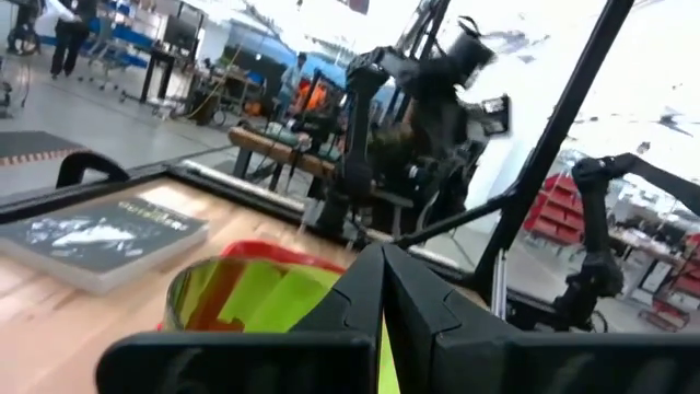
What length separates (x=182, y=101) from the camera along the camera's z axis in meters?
5.358

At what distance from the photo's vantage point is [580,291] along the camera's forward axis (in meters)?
0.809

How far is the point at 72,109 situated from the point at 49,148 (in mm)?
1448

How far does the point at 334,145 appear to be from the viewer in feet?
6.630

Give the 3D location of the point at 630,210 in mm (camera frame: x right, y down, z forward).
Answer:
(3937, 147, 4963)

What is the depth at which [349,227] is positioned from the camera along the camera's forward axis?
789 mm

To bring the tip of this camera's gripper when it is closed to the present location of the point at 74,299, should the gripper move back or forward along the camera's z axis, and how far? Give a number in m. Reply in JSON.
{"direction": "forward", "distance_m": 0.238}

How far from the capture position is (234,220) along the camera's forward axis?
0.687m

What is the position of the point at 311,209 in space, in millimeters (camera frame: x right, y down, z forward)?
(-96, 21, 824)

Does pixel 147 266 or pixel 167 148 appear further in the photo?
pixel 167 148

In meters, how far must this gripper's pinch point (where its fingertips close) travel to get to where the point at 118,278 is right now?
0.386

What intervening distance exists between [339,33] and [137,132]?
3.091 metres

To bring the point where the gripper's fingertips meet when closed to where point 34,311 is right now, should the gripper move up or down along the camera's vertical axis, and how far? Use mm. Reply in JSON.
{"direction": "down", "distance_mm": 81}

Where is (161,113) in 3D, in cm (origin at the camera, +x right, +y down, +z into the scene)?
(-285.8, -130.1, 526.6)

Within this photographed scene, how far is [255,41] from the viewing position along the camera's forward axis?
5.239 metres

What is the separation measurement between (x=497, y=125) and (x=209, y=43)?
18.797 ft

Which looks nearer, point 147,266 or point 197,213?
point 147,266

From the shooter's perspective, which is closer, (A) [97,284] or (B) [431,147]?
(A) [97,284]

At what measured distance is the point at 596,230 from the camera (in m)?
0.783

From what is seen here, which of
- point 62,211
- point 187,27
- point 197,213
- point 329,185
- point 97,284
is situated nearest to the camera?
point 97,284

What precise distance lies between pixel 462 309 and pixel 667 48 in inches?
194.59

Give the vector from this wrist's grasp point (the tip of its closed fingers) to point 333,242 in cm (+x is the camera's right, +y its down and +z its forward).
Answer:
(-5.2, 7.2, 66.2)

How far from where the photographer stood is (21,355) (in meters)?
0.276

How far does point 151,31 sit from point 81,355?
6057mm

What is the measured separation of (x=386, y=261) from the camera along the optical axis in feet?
0.299

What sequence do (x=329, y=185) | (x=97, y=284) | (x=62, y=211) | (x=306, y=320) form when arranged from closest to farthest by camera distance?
1. (x=306, y=320)
2. (x=97, y=284)
3. (x=62, y=211)
4. (x=329, y=185)

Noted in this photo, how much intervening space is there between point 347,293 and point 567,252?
710.0cm
